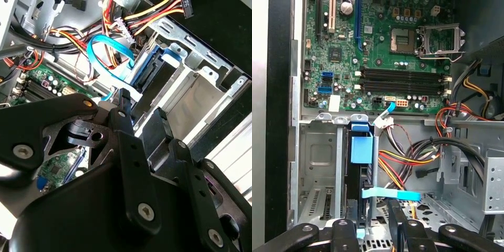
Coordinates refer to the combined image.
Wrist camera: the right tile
> From where the camera sits, does the disk at (362,174) lie nearer than the point at (401,90)?
yes
> So how far is the disk at (362,174) from the point at (427,176)?
About 208 millimetres.
> how far away is the point at (427,176) from the camera in this shot
The point at (427,176) sits about 384 millimetres away.
> What's the z-distance of the point at (446,109) from the camera?
Roughly 343 millimetres.
> Which of the point at (262,156) or the point at (475,159) is the shorter distance from the camera?
Going with the point at (475,159).
> Any idea how far the point at (416,242) is from the point at (475,159)?
approx 218 millimetres
